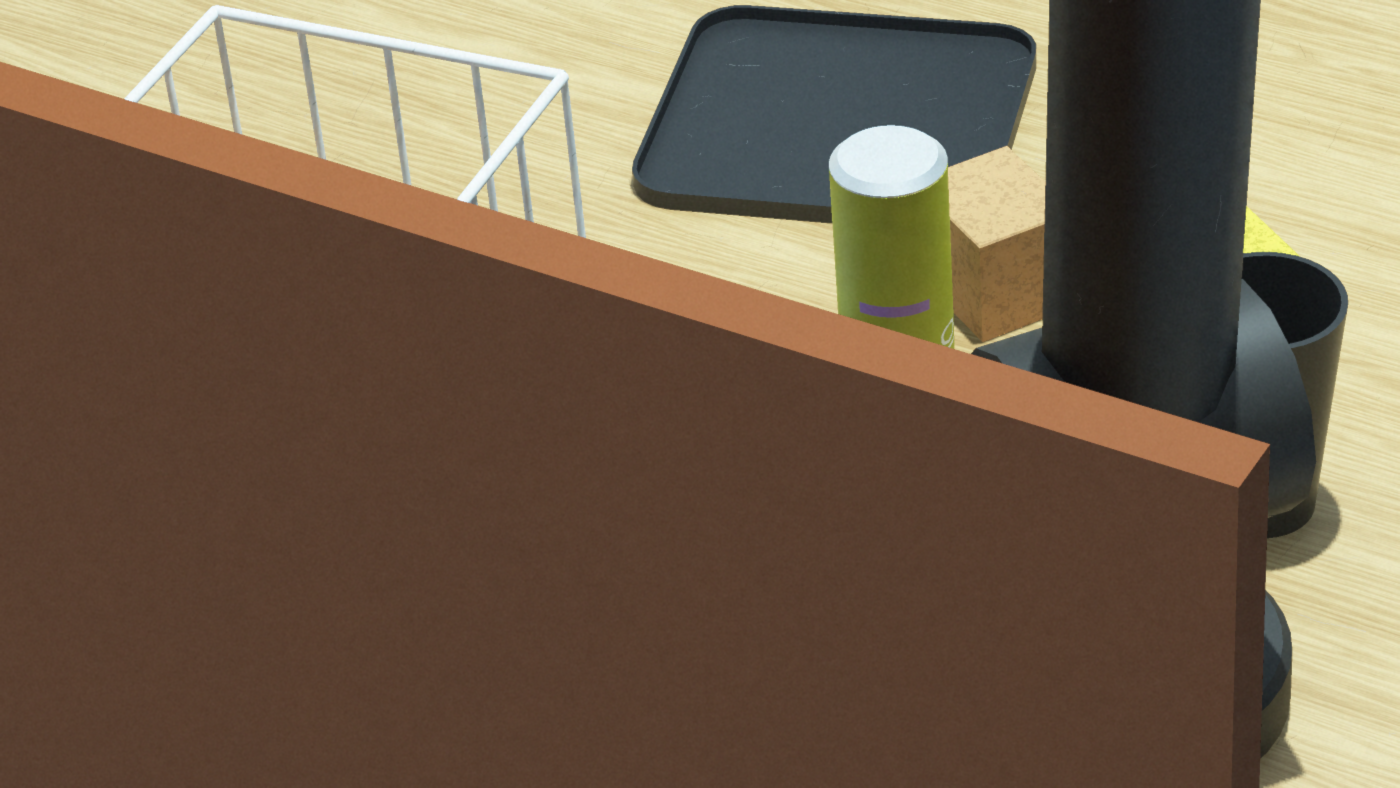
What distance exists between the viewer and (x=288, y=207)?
1.107 m

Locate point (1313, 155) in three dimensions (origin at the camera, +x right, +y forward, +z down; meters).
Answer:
(0.308, 1.841, -0.120)

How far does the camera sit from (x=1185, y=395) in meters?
1.395

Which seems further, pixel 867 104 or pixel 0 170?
pixel 867 104

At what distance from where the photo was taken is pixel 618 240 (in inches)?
71.96

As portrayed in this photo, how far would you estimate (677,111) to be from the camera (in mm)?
1908

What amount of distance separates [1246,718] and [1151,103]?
33.0 centimetres

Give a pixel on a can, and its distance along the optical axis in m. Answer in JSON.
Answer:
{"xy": [893, 232], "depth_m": 1.630}

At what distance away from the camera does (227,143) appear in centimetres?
112.7

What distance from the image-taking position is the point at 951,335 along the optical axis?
1.689 meters

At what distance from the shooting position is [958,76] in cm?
191.4

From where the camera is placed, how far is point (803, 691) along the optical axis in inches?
43.76

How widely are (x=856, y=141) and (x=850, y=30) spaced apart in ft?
1.050

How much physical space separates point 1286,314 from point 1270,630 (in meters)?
0.158

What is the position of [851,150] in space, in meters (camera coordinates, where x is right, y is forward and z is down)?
(0.068, 1.641, -0.109)

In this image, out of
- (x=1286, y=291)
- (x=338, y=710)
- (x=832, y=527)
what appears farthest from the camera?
(x=1286, y=291)

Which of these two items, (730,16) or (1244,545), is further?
(730,16)

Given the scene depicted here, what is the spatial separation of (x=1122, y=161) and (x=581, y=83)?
26.09 inches
